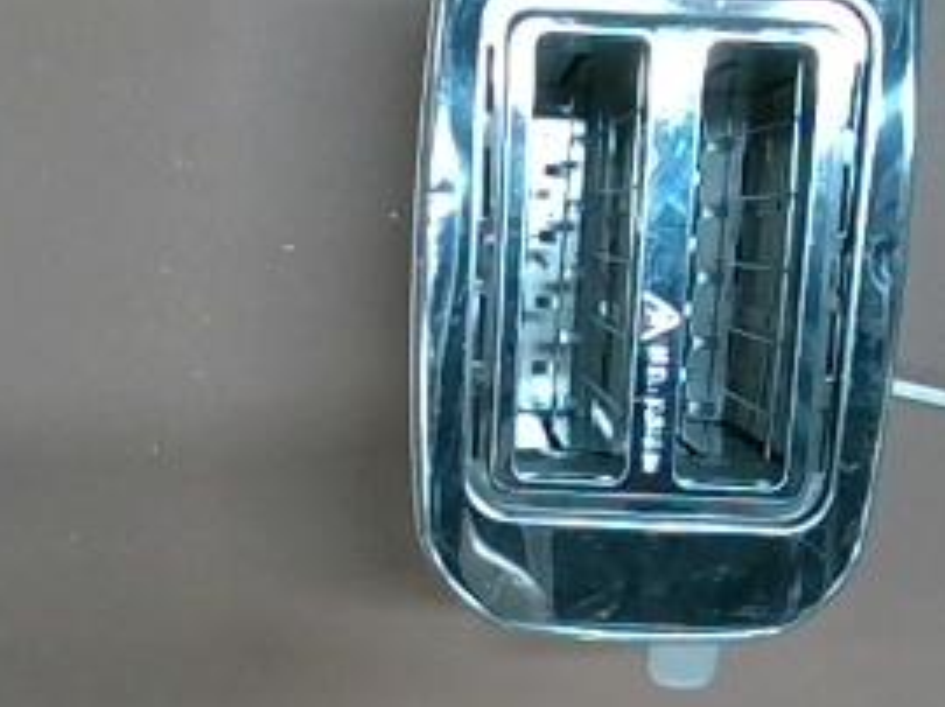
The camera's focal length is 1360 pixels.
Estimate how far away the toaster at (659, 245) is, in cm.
43.2
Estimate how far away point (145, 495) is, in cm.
62.1
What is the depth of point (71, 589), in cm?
63.0
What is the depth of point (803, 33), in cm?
41.4
